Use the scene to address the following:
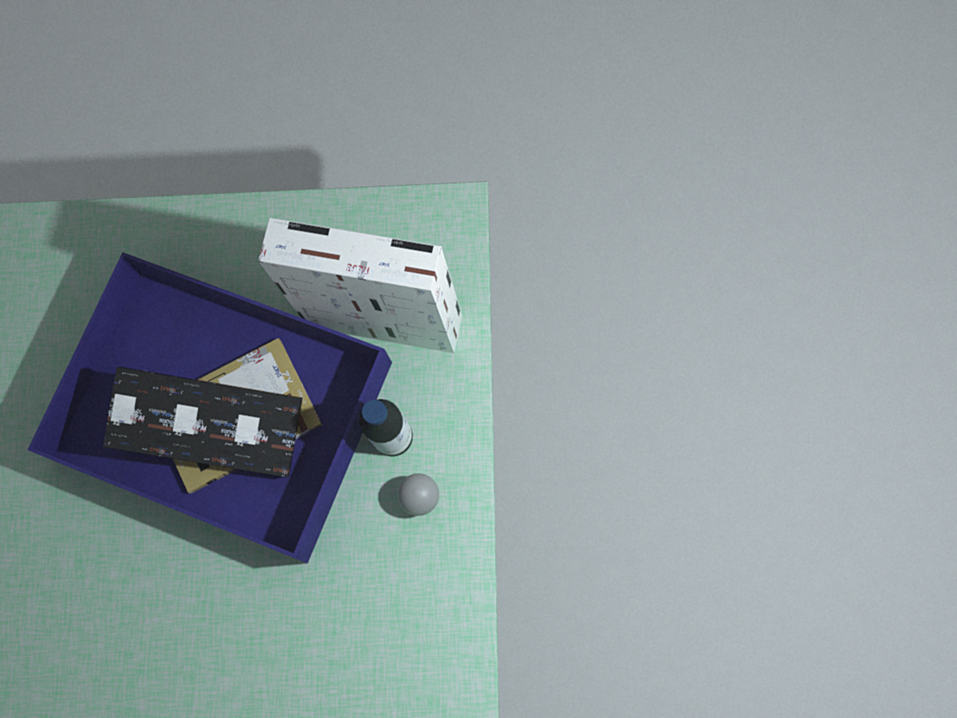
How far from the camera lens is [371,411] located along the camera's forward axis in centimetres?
152.4

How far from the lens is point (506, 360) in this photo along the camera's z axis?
239.2 cm

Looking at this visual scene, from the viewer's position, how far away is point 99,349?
1729 mm

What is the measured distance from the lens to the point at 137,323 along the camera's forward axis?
1.75 meters

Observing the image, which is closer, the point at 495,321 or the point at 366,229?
the point at 366,229

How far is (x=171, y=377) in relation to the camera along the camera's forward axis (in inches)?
64.55

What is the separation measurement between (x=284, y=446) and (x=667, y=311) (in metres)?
1.00

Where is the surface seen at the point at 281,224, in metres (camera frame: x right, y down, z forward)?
(-0.237, -0.161, 1.465)

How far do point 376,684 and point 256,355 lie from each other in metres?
0.48

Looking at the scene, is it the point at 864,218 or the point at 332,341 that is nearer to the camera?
the point at 332,341

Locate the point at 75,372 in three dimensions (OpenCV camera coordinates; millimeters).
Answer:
(-557, 18, 1684)

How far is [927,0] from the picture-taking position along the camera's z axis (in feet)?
8.26

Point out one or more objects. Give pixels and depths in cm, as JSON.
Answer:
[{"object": "ball", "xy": [418, 494], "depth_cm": 160.6}]

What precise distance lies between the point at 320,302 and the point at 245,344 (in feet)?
0.65

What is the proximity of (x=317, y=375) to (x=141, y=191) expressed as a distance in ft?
3.37

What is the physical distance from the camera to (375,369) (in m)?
1.63

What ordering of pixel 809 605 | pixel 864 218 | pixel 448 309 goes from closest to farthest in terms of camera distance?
pixel 448 309 → pixel 809 605 → pixel 864 218

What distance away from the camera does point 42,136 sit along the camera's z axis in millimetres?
2592
